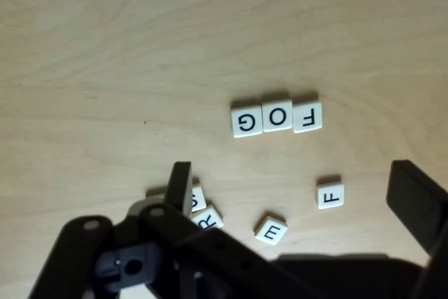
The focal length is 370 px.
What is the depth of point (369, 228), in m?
0.282
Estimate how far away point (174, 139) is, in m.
0.228
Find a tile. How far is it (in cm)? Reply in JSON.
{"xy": [306, 111], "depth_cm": 22.8}
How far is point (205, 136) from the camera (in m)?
0.230
